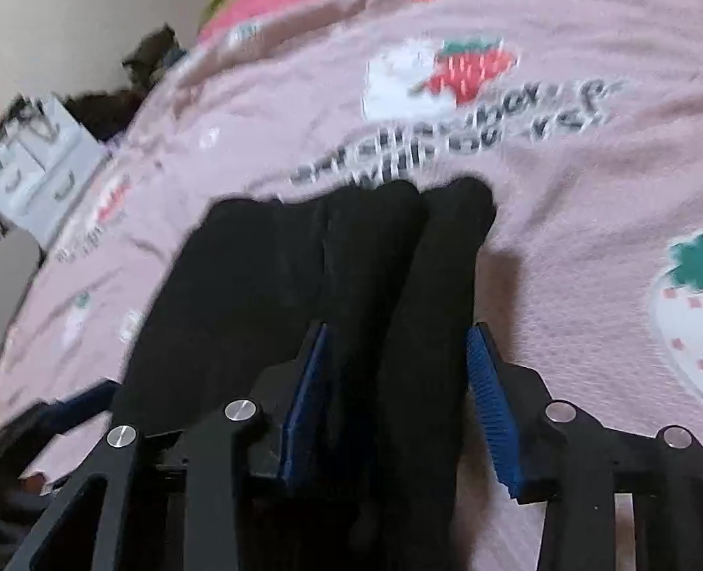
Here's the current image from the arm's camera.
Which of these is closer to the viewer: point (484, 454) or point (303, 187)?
Point (484, 454).
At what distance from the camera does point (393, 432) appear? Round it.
About 0.14 metres.
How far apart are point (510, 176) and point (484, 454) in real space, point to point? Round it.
About 0.15 metres.
